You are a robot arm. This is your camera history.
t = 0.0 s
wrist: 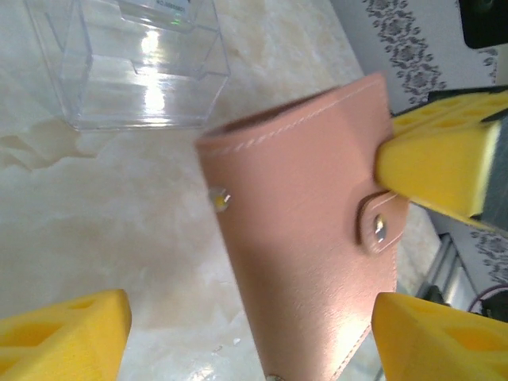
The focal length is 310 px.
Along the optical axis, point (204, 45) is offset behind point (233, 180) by 15.9 cm.
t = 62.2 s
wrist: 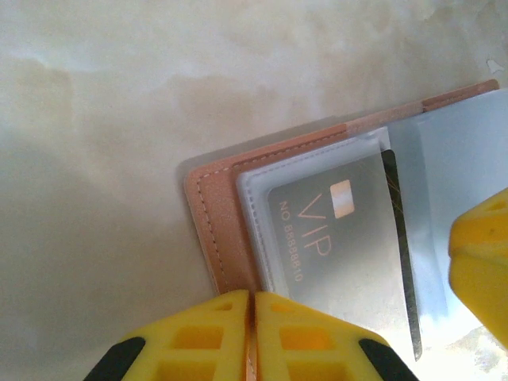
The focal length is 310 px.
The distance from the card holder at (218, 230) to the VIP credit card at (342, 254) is 4.2 cm.
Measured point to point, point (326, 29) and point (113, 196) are 8.7 cm apart.
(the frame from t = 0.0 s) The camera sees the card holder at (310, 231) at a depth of 9.6 cm.
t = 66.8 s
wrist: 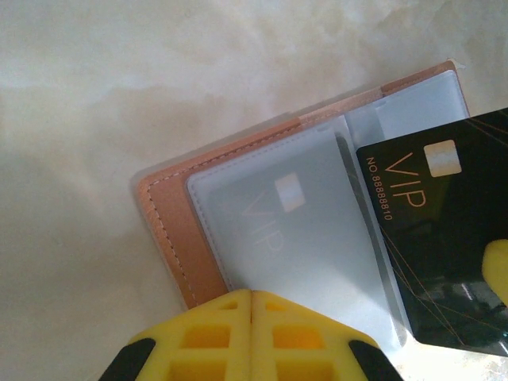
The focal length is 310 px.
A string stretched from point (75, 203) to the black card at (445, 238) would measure 11.4 cm.
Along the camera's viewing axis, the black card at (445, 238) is 10.4 cm out.
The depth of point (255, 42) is 10.2 cm.
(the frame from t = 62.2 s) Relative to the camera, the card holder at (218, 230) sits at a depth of 8.9 cm.
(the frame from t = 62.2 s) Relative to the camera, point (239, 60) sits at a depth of 9.2 cm.
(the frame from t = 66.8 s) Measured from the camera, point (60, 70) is 7.7 cm away.
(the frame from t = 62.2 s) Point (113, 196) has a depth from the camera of 7.8 cm.
